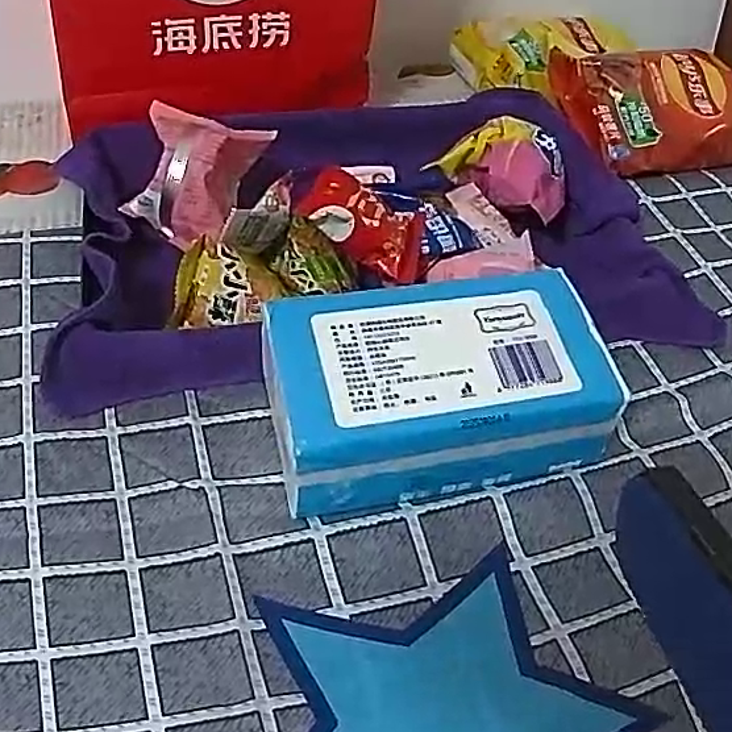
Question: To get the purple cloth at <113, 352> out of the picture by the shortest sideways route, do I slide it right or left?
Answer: Left

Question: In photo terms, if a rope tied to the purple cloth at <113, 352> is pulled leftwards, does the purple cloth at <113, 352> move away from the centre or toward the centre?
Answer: Away from the centre

